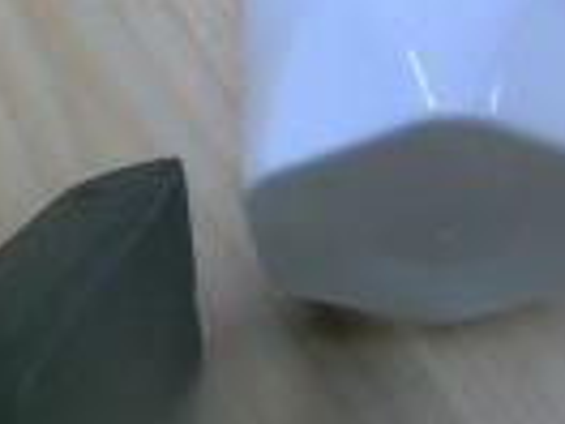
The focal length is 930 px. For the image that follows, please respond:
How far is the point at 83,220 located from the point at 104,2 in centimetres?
6.3

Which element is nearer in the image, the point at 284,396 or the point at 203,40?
the point at 284,396

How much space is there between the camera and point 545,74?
7.4 cm

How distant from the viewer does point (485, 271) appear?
8.9cm

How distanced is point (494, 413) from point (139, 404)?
4.0 centimetres

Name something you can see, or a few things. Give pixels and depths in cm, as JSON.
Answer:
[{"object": "cap", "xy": [438, 203], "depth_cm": 8.0}]

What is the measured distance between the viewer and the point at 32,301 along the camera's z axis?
2.76 inches

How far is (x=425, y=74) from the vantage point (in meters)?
0.073

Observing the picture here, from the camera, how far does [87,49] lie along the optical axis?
0.133m

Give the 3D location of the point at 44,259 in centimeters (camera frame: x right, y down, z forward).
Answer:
(-1.7, 0.3, 7.6)

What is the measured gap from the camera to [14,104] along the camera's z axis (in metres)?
0.131

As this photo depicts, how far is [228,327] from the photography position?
0.371ft

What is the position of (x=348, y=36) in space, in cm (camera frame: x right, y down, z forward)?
(0.6, -1.5, 7.7)

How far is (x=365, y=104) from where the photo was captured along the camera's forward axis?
2.92 inches

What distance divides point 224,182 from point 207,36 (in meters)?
0.022

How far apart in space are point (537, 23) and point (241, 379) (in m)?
0.055

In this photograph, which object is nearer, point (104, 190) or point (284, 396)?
point (104, 190)

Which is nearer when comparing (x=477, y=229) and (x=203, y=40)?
(x=477, y=229)
